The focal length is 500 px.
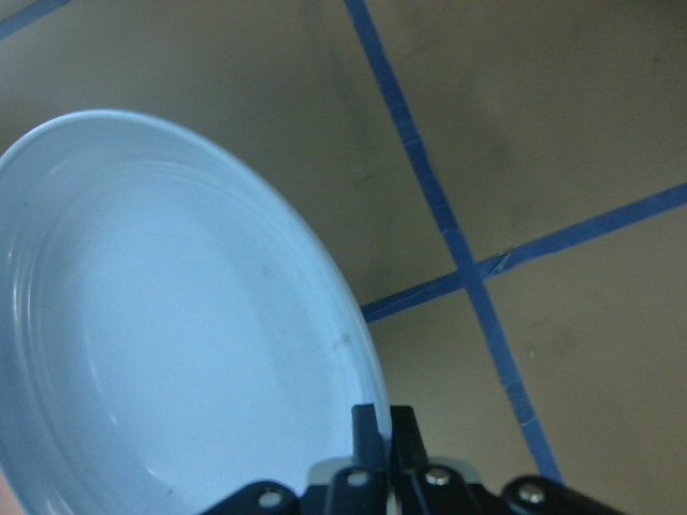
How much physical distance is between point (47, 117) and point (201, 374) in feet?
0.681

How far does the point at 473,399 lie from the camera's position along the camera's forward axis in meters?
0.268

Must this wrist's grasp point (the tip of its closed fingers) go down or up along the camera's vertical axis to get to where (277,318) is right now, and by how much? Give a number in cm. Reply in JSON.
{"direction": "up", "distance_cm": 3.7}

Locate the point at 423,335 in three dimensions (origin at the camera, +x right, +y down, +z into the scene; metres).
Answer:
(0.042, 0.042, 0.270)

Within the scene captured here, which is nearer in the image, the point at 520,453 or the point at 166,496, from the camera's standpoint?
the point at 166,496

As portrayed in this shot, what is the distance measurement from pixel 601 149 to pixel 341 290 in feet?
0.586

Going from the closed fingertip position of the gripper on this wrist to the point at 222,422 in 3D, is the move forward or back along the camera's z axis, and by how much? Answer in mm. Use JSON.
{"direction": "forward", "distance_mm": 31}

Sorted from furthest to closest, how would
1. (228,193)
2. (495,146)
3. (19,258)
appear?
(495,146) > (19,258) > (228,193)

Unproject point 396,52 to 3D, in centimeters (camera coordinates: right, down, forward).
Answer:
(2.7, -10.9, 26.4)

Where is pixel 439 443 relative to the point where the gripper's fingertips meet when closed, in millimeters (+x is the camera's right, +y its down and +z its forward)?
(39, 44, 112)

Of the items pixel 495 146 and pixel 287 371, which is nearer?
pixel 287 371

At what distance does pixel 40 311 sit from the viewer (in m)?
0.206

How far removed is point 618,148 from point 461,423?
16.3 cm

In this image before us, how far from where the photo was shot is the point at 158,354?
0.198 m

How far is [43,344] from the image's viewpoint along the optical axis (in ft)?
0.684

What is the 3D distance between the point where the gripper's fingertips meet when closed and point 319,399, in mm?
25

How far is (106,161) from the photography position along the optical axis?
17.1 cm

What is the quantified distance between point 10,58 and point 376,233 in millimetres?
247

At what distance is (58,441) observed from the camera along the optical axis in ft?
0.683

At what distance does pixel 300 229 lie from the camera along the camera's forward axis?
0.465 feet

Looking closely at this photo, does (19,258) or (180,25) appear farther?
(180,25)

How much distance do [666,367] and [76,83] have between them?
0.360m

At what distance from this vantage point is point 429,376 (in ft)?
0.890

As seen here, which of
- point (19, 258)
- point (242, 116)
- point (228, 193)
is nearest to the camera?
point (228, 193)

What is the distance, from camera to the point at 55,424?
209 millimetres

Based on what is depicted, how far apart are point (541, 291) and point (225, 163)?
18.2 cm

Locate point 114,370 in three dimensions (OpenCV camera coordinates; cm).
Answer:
(-9.6, 4.7, 20.6)
